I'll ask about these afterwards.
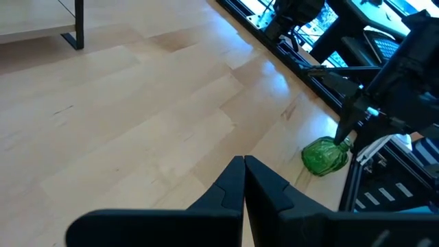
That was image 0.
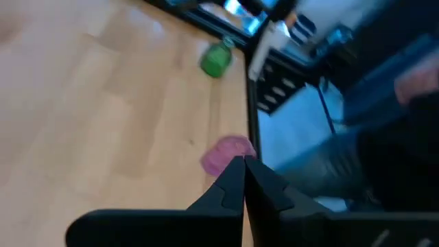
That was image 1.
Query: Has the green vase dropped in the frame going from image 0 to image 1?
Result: no
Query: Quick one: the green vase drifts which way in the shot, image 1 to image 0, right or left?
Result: right
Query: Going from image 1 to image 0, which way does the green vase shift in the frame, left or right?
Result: right
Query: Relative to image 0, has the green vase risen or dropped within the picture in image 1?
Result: risen
